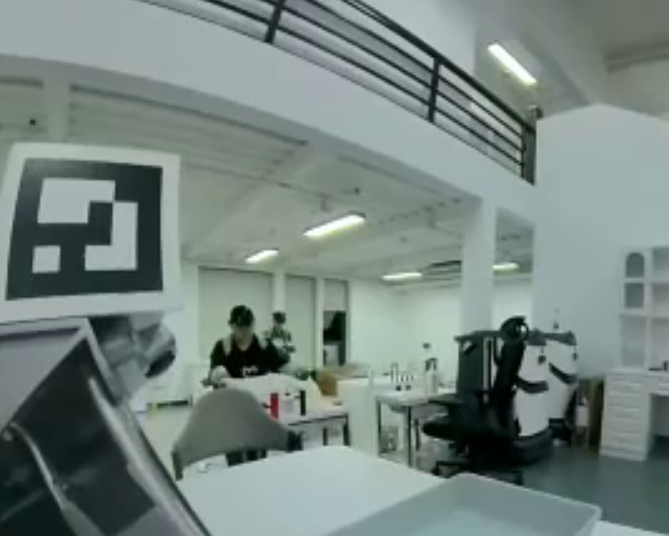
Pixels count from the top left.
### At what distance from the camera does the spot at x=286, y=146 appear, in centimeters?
About 361.0 cm

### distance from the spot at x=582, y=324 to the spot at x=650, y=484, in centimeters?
About 172.7 cm

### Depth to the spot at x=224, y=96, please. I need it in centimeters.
About 263.8 cm

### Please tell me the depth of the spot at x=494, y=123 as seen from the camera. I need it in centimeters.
About 420.1 cm

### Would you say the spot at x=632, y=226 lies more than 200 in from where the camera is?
No

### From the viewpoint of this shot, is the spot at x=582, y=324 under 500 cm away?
Yes

